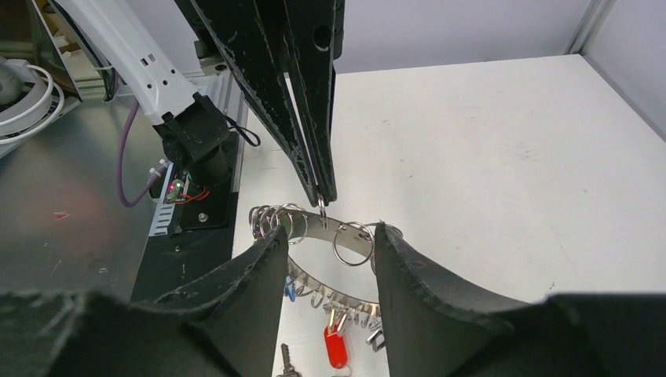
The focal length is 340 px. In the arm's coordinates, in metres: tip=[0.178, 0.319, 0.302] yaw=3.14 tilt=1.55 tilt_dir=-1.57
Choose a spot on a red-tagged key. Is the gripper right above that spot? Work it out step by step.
Red-tagged key: pixel (336, 349)
Spot straight below the gripper: (345, 368)
Error right in the picture ≈ -0.010 m
Error up in the picture ≈ 0.019 m
Picture right, in the arm's axes = (cos(yaw), sin(yaw)) = (cos(3.14), sin(3.14)) = (-1.000, 0.002)
Picture up, in the arm's axes = (-sin(yaw), cos(yaw)) = (-0.002, -1.000)
Move = error right × picture right + error up × picture up = -0.010 × (-1.000, 0.002) + 0.019 × (-0.002, -1.000) = (0.010, -0.019) m
Goal = tip + move = (0.178, 0.319) + (0.010, -0.019) = (0.188, 0.300) m
Length of the move = √(0.010² + (-0.019)²) = 0.021 m
Lined up (within 0.02 m)? 0.021 ≥ 0.02, so no
